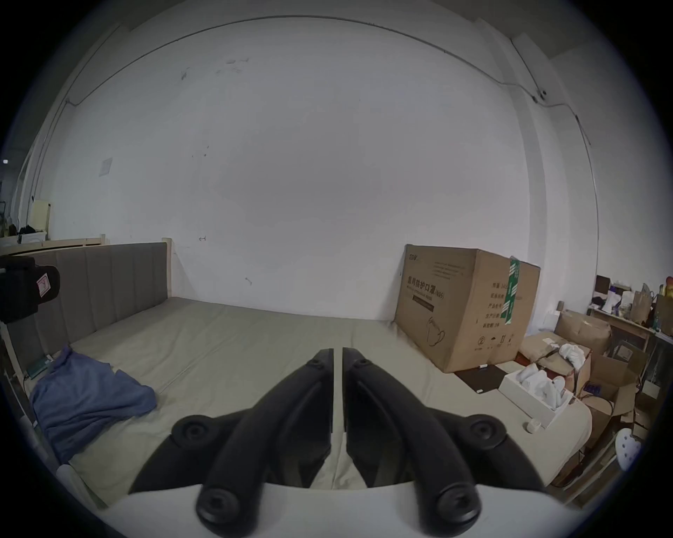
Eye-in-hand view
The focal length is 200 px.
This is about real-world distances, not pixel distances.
Can you estimate how far the spot at 292,252 is from the spot at 335,319?
Answer:
Roughly 0.461 m.
What's the distance from my viewpoint to the spot at 198,266?
Answer:
1.050 m or so.
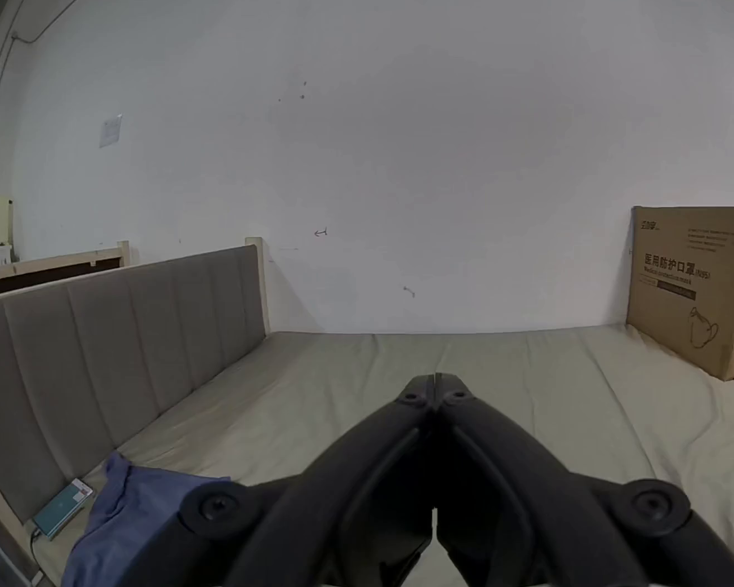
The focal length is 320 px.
Can you estimate how far the spot at 210,60 is from the spot at 286,201?
Answer:
Roughly 0.849 m.
What's the distance from my viewpoint to the spot at 286,201?
Answer:
1.185 m or so.
